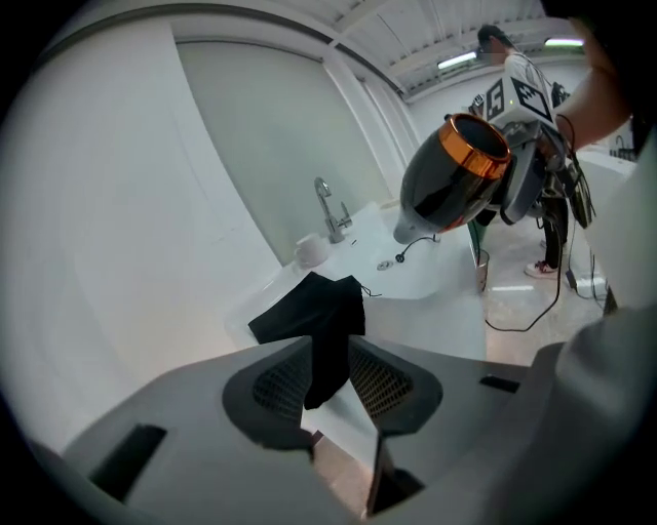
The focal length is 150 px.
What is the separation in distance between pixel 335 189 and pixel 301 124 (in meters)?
0.467

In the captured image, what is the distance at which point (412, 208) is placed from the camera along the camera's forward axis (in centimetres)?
14.8

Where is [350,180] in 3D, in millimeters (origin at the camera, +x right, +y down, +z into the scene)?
(150, -572, 1016)

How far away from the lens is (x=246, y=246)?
435mm

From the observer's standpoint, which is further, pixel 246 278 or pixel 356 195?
pixel 356 195

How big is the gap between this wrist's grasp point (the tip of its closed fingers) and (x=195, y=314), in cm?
42.5

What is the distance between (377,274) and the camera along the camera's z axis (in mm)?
555

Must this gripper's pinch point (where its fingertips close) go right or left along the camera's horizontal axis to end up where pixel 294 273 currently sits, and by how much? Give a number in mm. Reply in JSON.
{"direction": "left", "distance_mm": 124}

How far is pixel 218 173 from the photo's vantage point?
380mm

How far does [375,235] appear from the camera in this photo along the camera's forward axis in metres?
0.699

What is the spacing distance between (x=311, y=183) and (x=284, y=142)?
10.32 inches

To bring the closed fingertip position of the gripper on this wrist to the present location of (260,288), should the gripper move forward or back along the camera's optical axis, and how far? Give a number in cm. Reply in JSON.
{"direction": "forward", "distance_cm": 33.3}

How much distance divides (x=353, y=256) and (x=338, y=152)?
2.808 feet

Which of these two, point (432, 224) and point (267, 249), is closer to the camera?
point (432, 224)

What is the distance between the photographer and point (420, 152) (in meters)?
0.105

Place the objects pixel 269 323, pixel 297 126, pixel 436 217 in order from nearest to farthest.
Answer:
pixel 436 217, pixel 269 323, pixel 297 126

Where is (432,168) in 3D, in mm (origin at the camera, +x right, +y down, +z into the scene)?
(82, -74, 99)

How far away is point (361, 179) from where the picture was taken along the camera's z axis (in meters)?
1.132

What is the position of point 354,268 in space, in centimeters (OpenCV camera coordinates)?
(9.3, 2.4, 56.5)

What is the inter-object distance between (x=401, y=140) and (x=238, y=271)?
9.430ft

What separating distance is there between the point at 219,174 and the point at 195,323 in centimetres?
43.7

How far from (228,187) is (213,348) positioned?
475mm

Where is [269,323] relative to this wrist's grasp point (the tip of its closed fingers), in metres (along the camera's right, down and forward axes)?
(-0.143, 0.086, 0.213)

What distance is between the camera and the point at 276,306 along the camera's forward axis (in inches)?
15.52

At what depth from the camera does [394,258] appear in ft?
1.884

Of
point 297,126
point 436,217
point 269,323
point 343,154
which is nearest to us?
point 436,217

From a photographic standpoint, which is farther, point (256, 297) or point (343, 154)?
point (343, 154)
